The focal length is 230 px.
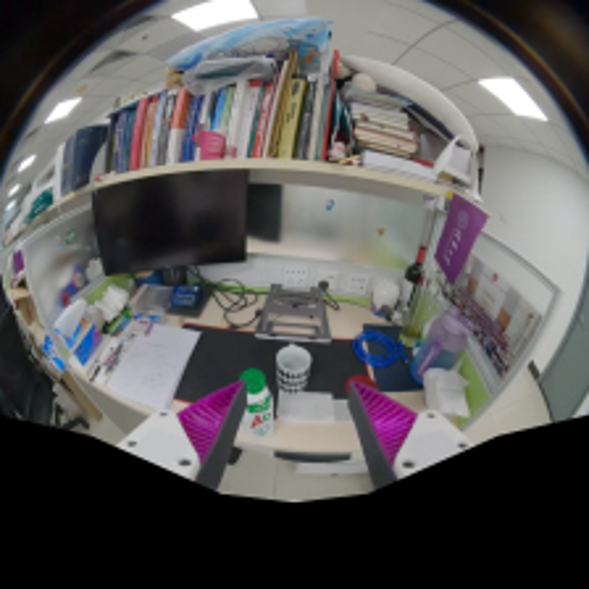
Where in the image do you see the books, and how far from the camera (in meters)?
[232, 119], 0.416 meters

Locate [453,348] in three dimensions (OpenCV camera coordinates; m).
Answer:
(0.384, 0.135, 0.451)

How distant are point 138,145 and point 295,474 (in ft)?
5.459

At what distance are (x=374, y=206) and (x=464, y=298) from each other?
42.3 cm

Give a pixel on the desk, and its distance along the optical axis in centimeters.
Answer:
(198, 374), 54.5 centimeters

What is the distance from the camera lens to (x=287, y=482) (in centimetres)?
96.2

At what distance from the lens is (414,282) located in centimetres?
75.3

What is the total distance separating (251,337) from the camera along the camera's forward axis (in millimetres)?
687

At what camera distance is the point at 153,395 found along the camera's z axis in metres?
0.450

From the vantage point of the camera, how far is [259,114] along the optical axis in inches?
16.91

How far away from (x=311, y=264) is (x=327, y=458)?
633mm

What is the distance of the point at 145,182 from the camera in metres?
0.534

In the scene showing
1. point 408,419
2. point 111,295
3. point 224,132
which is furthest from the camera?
point 111,295

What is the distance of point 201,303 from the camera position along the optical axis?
0.798 meters

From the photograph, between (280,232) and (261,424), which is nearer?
(261,424)

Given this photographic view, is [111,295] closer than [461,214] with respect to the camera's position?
No

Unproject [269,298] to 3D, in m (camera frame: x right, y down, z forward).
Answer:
(-0.090, 0.018, 0.779)

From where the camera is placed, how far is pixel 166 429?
0.243 feet

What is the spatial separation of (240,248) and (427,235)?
2.218 ft

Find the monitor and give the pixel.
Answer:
[169,222]
